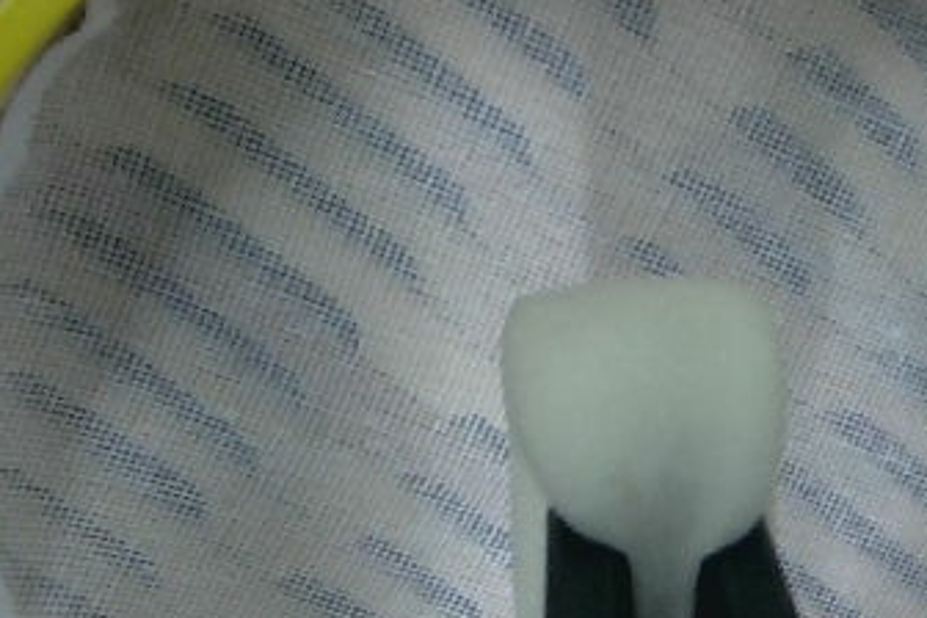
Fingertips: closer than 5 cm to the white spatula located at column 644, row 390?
yes
